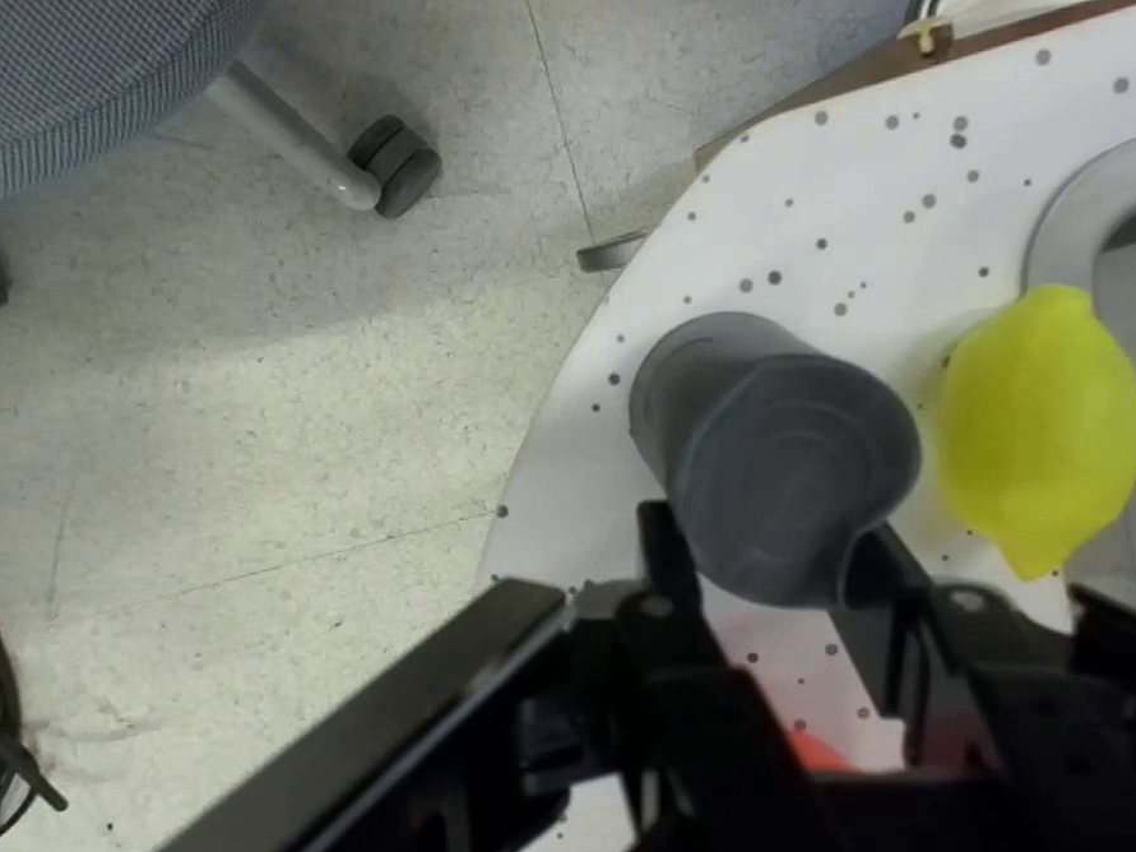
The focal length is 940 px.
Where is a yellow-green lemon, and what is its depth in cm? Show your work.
Pixel: (1044, 435)
Endpoints: (969, 330), (1104, 527)
Size in pixels = sqrt((1104 - 969)**2 + (527 - 330)**2) = 239 px
Physical size ~ 4.7 cm
Depth = focal length * physical size / size in pixels = 940 * 4.7 / 239 = 18.5 cm
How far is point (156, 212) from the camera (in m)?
0.78
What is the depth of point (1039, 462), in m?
0.18
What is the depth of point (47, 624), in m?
0.88
